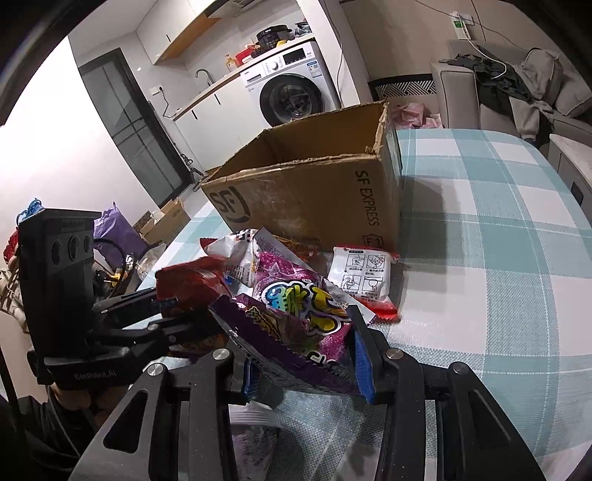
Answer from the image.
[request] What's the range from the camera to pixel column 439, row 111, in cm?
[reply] Depth: 126.2 cm.
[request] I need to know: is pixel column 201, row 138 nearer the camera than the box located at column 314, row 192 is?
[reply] no
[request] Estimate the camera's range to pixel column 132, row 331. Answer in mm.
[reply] It's roughly 100 mm from the lens.
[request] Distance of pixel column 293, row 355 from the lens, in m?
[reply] Approximately 0.083 m.
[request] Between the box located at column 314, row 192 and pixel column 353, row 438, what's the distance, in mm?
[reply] Roughly 181 mm in a straight line.
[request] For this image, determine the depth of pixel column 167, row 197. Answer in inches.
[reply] 81.3 in.
